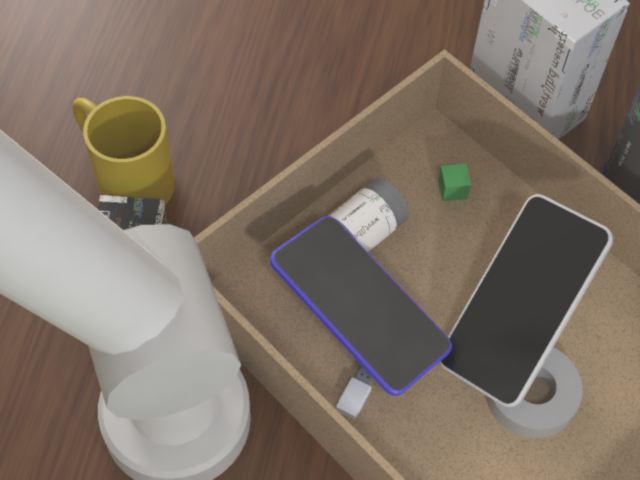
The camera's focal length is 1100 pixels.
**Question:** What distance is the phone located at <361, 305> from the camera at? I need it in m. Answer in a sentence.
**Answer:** I'd estimate 0.843 metres.

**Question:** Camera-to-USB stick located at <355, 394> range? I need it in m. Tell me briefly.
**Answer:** Roughly 0.849 metres.

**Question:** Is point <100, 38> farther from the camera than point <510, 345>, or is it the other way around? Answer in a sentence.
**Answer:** Point <100, 38>, it's more distant.

